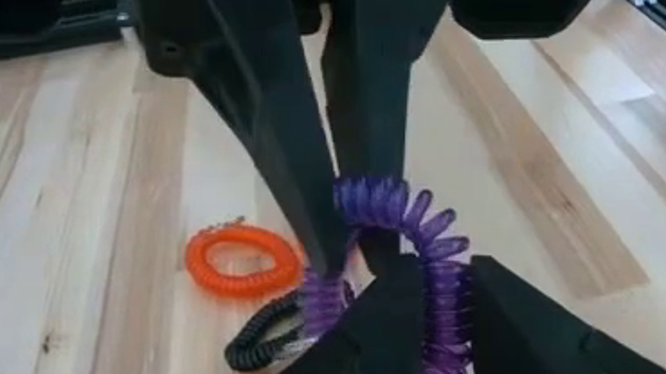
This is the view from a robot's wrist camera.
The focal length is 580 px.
Question: Estimate how far from the lens the spot at pixel (432, 85) is.
Answer: 42.0 cm

Question: The spot at pixel (189, 205) and the spot at pixel (432, 85): distance?
Answer: 19.0 cm

Question: Please determine whether the spot at pixel (189, 205) is closer to the camera than the spot at pixel (40, 364).
Answer: no

Question: What is the distance between the spot at pixel (623, 27) and the spot at pixel (281, 26), measured point to point?
Answer: 41.9 cm

Question: Can you tell if the spot at pixel (614, 164) is more than 60 cm away from the camera?
Answer: no

